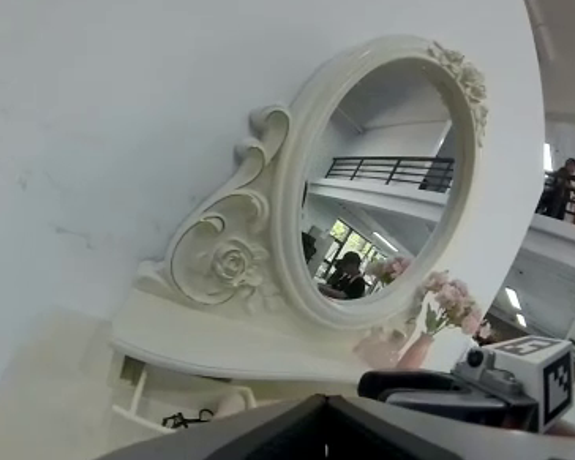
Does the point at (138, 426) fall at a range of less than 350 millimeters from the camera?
yes
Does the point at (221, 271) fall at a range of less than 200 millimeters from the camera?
no
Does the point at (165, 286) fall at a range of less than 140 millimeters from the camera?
no
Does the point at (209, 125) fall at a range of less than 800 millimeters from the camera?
yes
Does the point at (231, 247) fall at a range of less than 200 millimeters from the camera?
no
